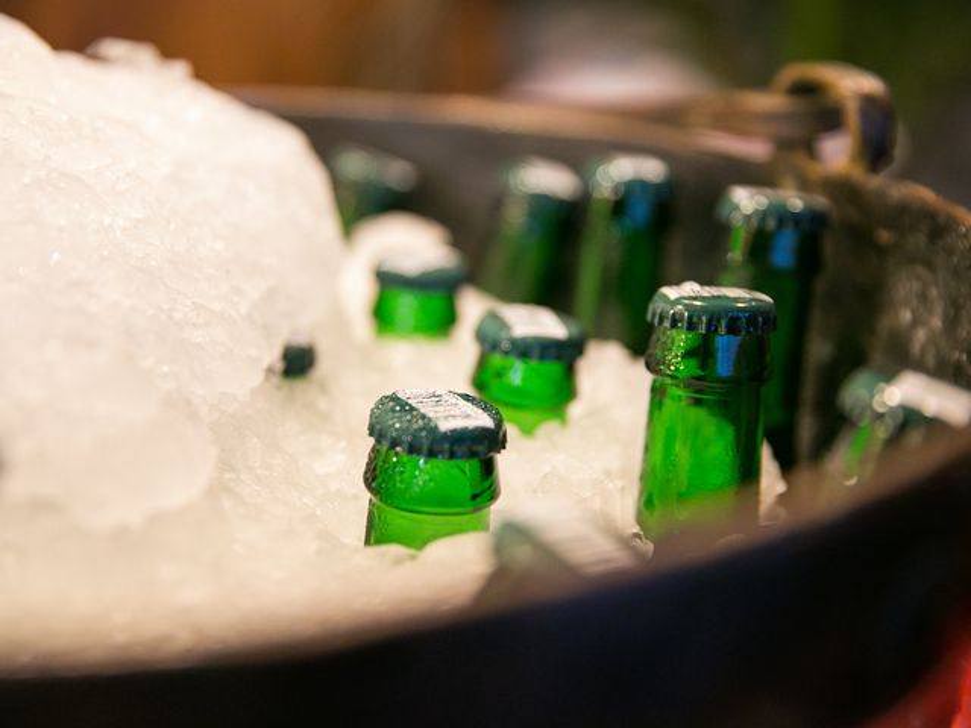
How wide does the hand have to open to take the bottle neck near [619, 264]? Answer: ~28mm.
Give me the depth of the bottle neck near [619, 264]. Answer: ~549mm.
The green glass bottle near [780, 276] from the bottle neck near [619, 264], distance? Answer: ~90mm.
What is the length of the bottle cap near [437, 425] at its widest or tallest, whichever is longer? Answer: ~31mm.
